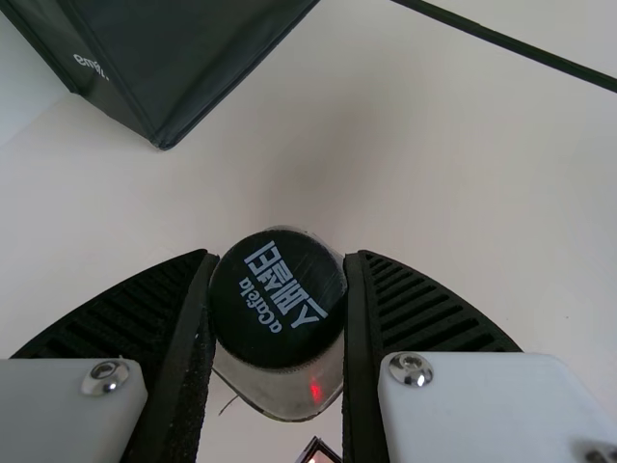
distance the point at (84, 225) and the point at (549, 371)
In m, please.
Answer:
about 0.333 metres
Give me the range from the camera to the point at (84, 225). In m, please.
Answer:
about 0.308 metres
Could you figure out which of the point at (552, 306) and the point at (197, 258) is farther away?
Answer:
the point at (552, 306)
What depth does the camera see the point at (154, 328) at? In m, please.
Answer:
about 0.087 metres
